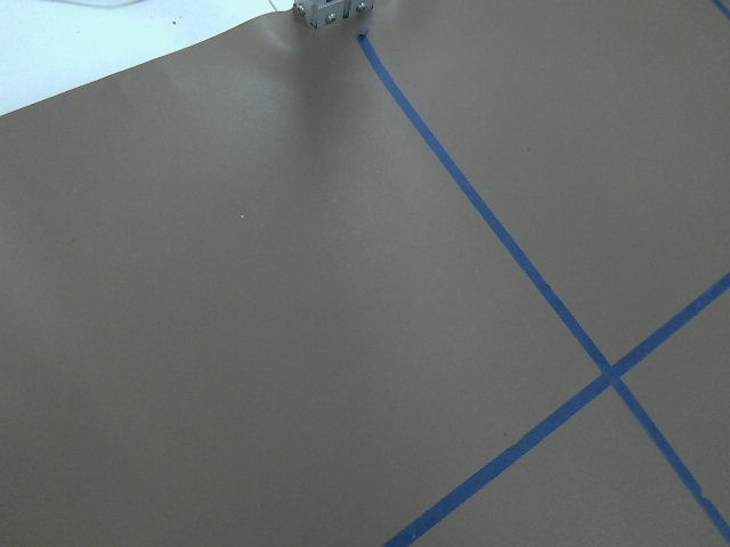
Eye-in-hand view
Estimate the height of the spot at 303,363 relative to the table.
It's 0.0 cm up.
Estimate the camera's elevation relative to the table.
The camera is at 36.5 cm.
